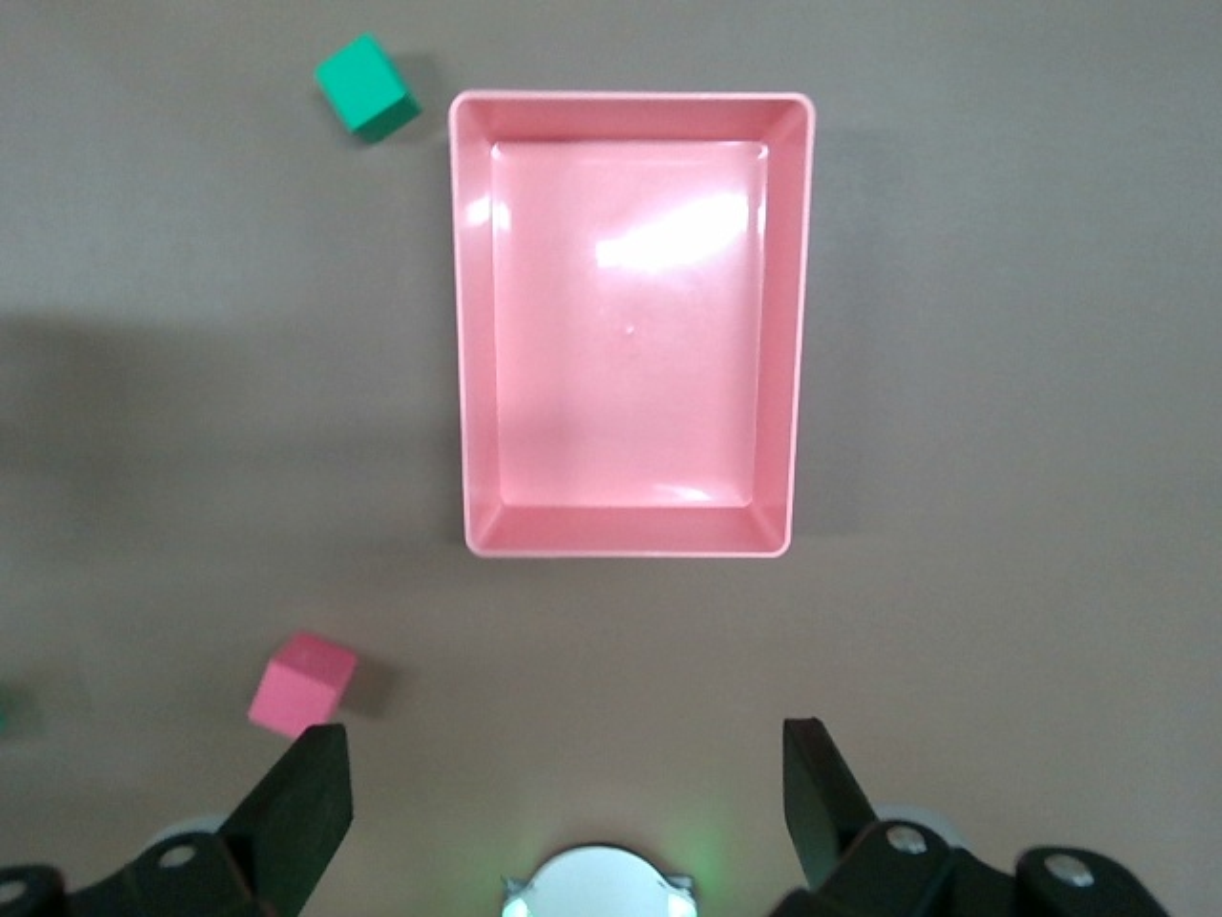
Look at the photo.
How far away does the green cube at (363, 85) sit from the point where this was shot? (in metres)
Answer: The green cube at (363, 85) sits about 0.528 metres away.
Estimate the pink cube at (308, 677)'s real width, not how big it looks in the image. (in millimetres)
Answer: The pink cube at (308, 677): about 67 millimetres.
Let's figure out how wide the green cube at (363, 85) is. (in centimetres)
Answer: 5.1 centimetres wide.
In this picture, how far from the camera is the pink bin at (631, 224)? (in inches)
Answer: 23.5 inches or so.
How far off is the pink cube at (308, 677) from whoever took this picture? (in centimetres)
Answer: Around 63.0 centimetres.
